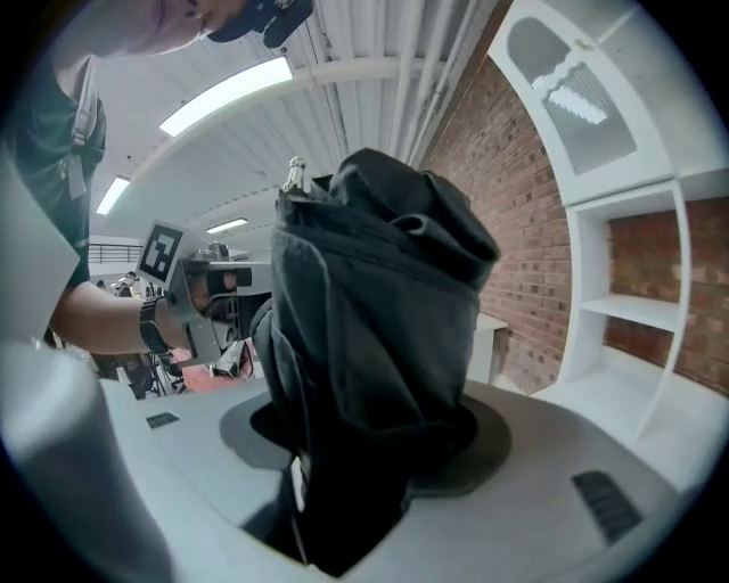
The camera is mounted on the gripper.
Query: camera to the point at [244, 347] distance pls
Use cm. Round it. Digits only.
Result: 135
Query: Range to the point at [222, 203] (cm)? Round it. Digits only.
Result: 267
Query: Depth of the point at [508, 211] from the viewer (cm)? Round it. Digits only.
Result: 76
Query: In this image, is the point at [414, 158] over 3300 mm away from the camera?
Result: No
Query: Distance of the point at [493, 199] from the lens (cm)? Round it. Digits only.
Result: 86
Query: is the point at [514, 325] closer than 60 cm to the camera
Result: No
